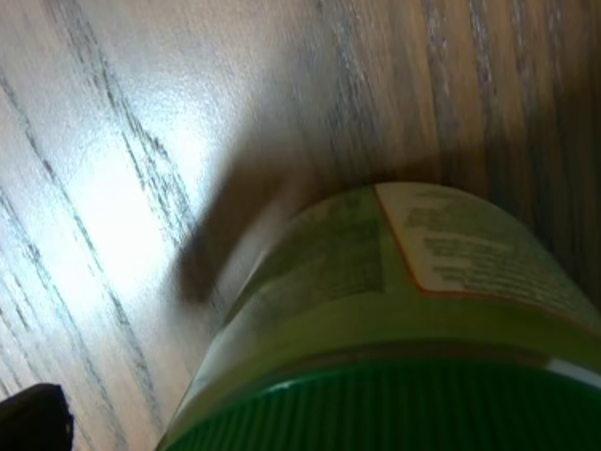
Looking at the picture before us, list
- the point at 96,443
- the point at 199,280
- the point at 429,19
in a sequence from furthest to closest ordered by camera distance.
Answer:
the point at 96,443 → the point at 199,280 → the point at 429,19

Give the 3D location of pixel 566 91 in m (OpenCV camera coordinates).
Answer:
(0.048, -0.024, 0.093)

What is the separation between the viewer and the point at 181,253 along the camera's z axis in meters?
0.114

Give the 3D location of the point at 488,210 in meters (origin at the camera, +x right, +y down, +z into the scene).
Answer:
(0.035, -0.003, 0.095)

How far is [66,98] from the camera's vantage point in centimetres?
10.5

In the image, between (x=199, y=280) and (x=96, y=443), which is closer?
(x=199, y=280)

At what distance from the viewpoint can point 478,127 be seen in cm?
9.7

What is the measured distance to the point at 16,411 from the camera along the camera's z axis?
8.4cm

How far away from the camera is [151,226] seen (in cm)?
11.2

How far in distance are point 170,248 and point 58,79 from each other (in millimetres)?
40

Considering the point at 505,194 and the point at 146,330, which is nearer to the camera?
the point at 505,194

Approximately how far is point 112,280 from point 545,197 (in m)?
0.094

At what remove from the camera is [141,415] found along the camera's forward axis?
0.430 ft

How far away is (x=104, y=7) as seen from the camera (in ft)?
0.320

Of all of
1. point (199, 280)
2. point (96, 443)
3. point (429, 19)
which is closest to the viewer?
point (429, 19)

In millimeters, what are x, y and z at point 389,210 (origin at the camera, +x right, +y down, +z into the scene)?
(15, -3, 89)

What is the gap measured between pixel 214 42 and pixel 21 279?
7.1 cm

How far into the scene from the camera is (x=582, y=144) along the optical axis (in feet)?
0.313

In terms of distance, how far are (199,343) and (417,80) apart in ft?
0.246

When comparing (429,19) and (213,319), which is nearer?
(429,19)

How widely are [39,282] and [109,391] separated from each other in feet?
0.105

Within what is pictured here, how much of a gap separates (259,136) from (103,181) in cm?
3.5

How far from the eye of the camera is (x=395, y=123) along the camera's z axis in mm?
98
